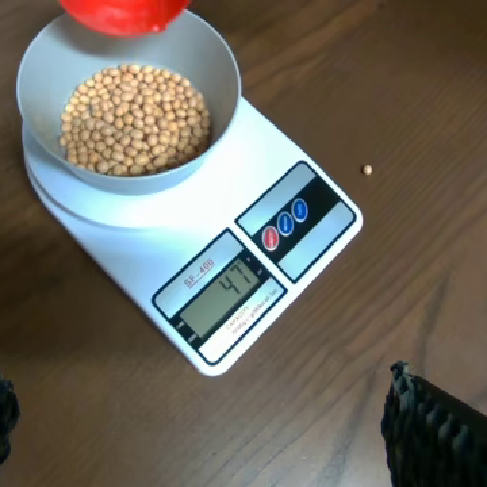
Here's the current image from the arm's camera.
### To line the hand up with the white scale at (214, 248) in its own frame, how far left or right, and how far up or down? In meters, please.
right by 0.007 / down by 0.052

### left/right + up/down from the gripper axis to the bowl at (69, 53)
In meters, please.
left by 0.081 / up by 0.059

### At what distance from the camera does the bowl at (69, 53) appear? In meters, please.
0.263

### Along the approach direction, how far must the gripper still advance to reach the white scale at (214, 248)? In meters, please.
0.176

